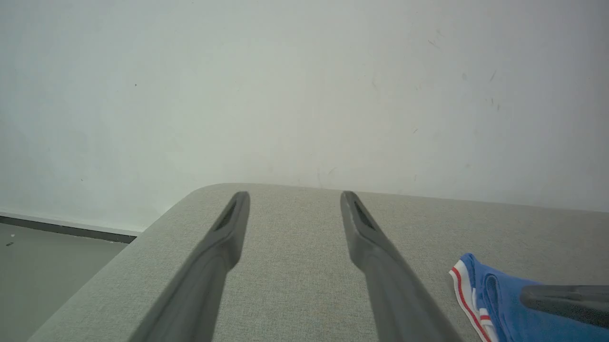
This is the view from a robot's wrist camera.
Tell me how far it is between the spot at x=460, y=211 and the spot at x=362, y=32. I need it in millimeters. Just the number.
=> 420
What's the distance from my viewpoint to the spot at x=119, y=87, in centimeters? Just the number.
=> 64.2
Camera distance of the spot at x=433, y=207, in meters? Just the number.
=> 0.436
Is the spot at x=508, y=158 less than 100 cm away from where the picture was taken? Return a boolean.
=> True
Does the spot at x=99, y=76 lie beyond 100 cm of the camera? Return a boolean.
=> False
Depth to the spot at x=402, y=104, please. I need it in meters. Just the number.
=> 0.564
